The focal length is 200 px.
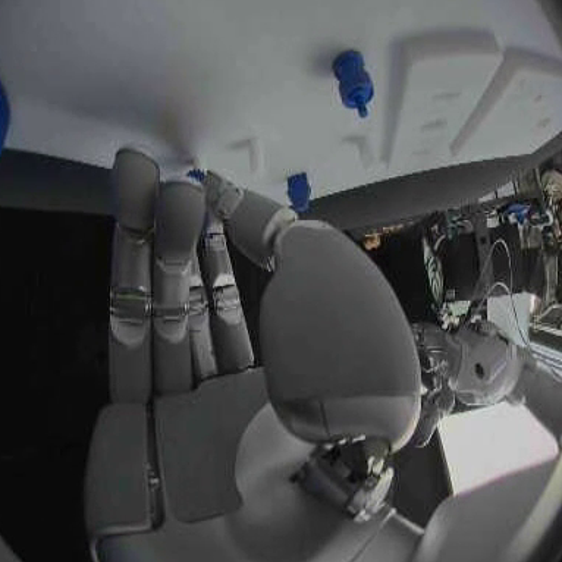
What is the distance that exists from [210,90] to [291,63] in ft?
0.111

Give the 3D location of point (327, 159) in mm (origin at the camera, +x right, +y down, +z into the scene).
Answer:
(38, -75, 141)

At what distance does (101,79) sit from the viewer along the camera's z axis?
0.116ft

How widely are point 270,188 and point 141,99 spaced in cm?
13.7

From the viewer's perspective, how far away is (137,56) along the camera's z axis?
0.117 ft

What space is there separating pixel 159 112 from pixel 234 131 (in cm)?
4.1

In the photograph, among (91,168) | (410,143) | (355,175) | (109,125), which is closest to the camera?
(109,125)

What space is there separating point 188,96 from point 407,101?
109 mm

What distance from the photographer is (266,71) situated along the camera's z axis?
5.9 centimetres

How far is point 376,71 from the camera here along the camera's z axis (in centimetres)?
6.2

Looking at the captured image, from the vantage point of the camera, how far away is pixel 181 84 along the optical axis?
54 mm

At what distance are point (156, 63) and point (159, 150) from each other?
53mm

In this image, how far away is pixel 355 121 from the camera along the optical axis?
0.097 meters

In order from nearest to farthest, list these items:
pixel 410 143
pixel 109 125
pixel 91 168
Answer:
pixel 109 125 → pixel 91 168 → pixel 410 143

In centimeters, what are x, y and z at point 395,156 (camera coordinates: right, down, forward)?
(10.1, -8.2, 14.2)

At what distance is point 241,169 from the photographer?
0.134 metres

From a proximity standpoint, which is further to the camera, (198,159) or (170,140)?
(198,159)

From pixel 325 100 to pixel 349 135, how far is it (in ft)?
0.132

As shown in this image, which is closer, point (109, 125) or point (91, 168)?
point (109, 125)

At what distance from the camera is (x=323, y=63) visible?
5.9 centimetres

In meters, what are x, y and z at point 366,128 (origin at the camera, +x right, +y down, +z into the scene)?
(0.056, -0.075, 0.105)

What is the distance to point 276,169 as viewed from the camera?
0.146m

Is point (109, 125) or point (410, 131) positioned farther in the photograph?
point (410, 131)
